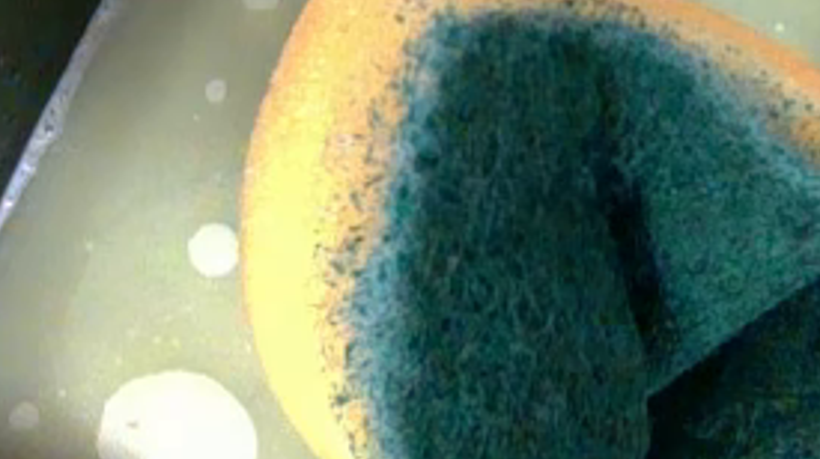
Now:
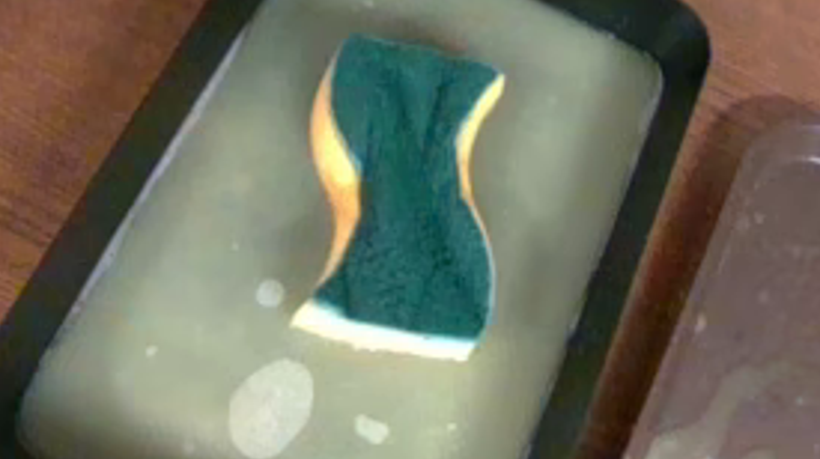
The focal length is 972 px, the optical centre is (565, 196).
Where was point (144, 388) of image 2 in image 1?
[110, 385]
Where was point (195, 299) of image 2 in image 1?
[188, 231]
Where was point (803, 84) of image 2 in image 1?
out of view
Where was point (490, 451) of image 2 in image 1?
out of view
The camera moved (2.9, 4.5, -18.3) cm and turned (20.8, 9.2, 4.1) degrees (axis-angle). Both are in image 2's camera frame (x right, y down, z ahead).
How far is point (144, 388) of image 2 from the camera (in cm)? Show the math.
In image 1: (110, 385)
Lens distortion: small
Corrected for the turn = (110, 385) rotated by (-20.8, -9.2, -4.1) degrees = (-169, 897)
Disparity in y = 897 - 388 = 509 px
Pixels from centre = 897 - 196 = 701 px
Depth = (focal length · move down - pixels from centre · move ahead) / disparity = (972 · 4.5 - 701 · (-18.3)) / 509 = (4374 - (-12828.3)) / 509 = 17202.3 / 509 = 33.8 cm
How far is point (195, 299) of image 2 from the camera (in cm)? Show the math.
In image 1: (188, 231)
Lens distortion: small
Corrected for the turn = (188, 231) rotated by (-20.8, -9.2, -4.1) degrees = (-36, 666)
Disparity in y = 666 - 299 = 367 px
Pixels from centre = 666 - 196 = 470 px
Depth = (focal length · move down - pixels from centre · move ahead) / disparity = (972 · 4.5 - 470 · (-18.3)) / 367 = (4374 - (-8601)) / 367 = 12975 / 367 = 35.4 cm
